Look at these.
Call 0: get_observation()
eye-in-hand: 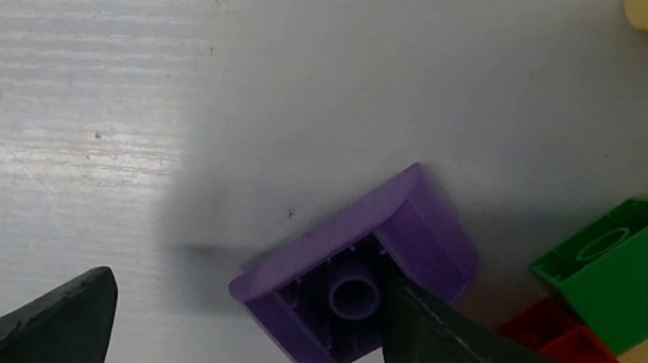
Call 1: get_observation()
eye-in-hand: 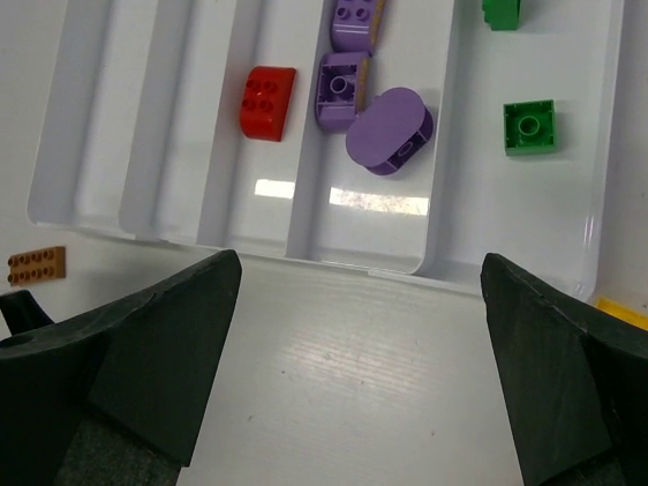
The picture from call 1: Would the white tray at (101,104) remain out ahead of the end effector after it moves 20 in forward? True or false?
false

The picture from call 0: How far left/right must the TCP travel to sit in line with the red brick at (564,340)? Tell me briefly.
Just about 2.9 in to the right.

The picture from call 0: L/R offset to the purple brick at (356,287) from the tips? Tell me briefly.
Approximately 1.2 in to the right.

